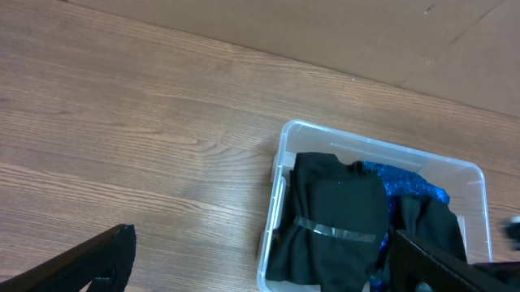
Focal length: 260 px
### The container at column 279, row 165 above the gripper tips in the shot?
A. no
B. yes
B

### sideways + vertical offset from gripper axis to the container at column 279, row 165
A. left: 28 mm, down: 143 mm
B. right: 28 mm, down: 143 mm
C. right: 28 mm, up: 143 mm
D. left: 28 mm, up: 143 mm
B

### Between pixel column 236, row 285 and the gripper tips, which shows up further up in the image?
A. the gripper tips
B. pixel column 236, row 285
A

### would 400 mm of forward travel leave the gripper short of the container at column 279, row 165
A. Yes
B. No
B

